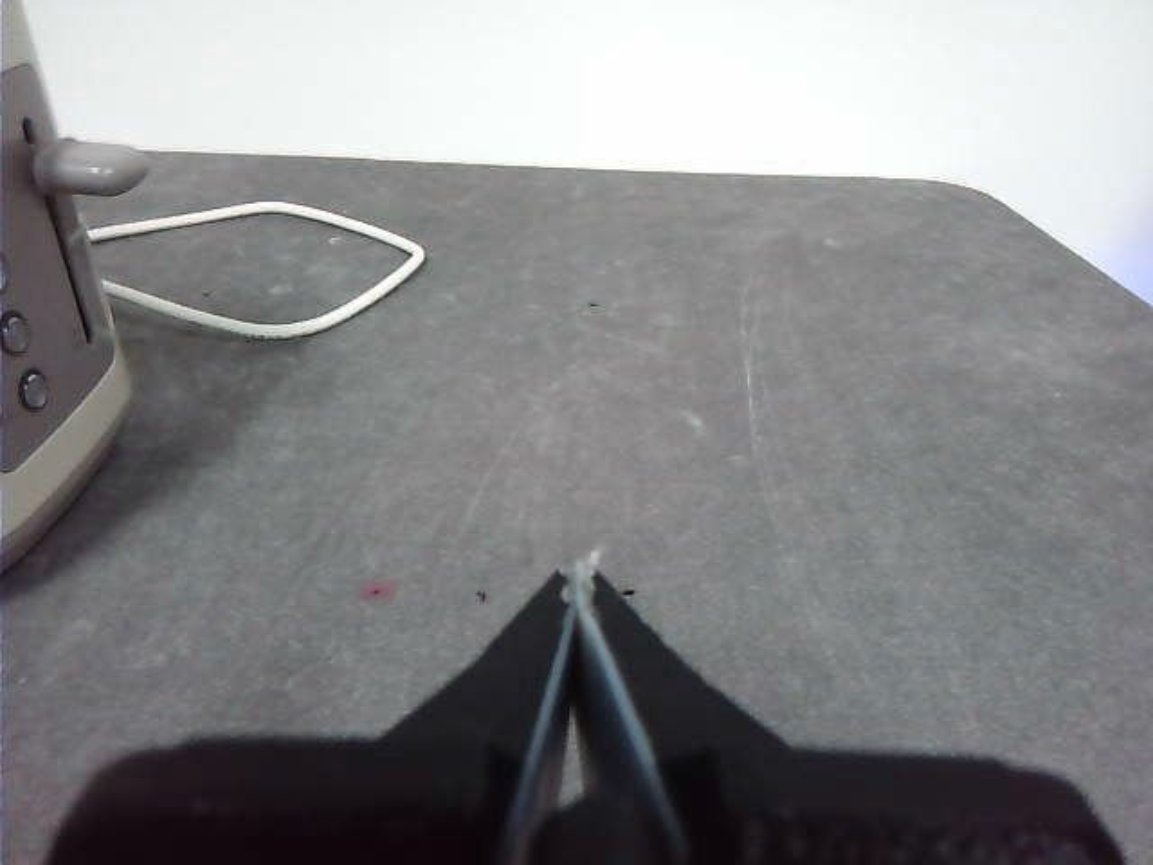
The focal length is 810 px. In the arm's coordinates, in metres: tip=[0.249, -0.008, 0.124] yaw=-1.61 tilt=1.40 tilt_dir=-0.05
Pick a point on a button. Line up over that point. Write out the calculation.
Button: pixel (33, 386)
Where the gripper would land: below the image
Error right in the image ≈ -0.179 m
Error up in the image ≈ 0.134 m
Image right, in the arm's axes = (cos(yaw), sin(yaw)) = (cos(-1.61), sin(-1.61)) = (-0.039, -0.999)
Image up, in the arm's axes = (-sin(yaw), cos(yaw)) = (0.999, -0.039)
Move = error right × image right + error up × image up = -0.179 × (-0.039, -0.999) + 0.134 × (0.999, -0.039) = (0.141, 0.174) m
New position = tip + move = (0.249, -0.008) + (0.141, 0.174) = (0.390, 0.166) m
Distance to move = √(0.141² + 0.174²) = 0.224 m
Already lined up (within 0.02 m)? 0.224 ≥ 0.02, so no
